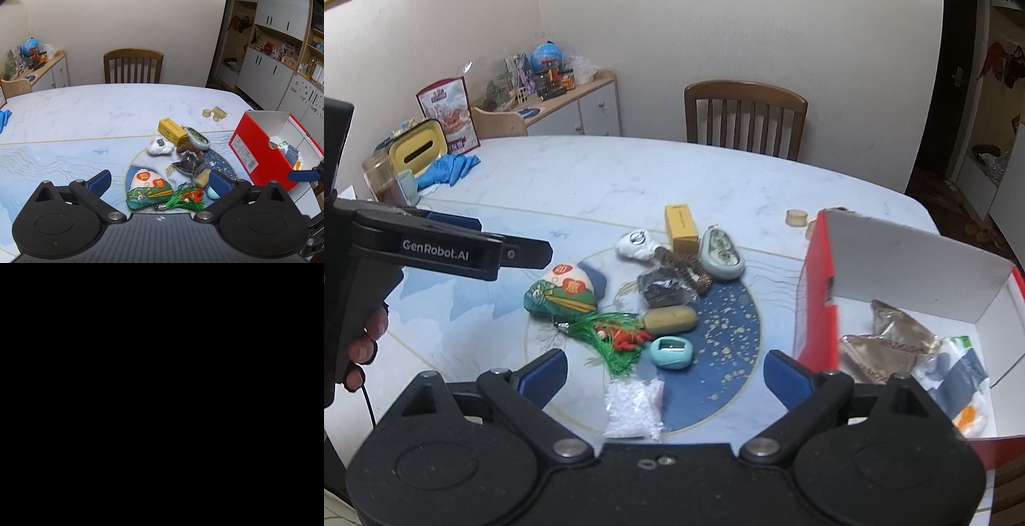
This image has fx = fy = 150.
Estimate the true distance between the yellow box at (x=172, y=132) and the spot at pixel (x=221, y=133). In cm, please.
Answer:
The yellow box at (x=172, y=132) and the spot at pixel (x=221, y=133) sit about 16.7 centimeters from each other.
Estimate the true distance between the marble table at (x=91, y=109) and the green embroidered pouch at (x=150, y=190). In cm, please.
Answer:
The marble table at (x=91, y=109) and the green embroidered pouch at (x=150, y=190) sit about 32.8 centimeters from each other.
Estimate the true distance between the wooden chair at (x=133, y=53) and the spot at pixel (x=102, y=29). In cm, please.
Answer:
The wooden chair at (x=133, y=53) and the spot at pixel (x=102, y=29) sit about 32.5 centimeters from each other.
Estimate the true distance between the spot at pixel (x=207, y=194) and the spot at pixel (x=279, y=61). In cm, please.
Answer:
The spot at pixel (x=207, y=194) and the spot at pixel (x=279, y=61) sit about 233.0 centimeters from each other.
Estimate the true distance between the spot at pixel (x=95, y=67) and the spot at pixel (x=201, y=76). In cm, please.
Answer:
The spot at pixel (x=95, y=67) and the spot at pixel (x=201, y=76) sit about 97.5 centimeters from each other.
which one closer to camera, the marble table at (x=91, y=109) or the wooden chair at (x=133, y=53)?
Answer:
Comparing how far the marble table at (x=91, y=109) and the wooden chair at (x=133, y=53) are from the camera, the nearer is the marble table.
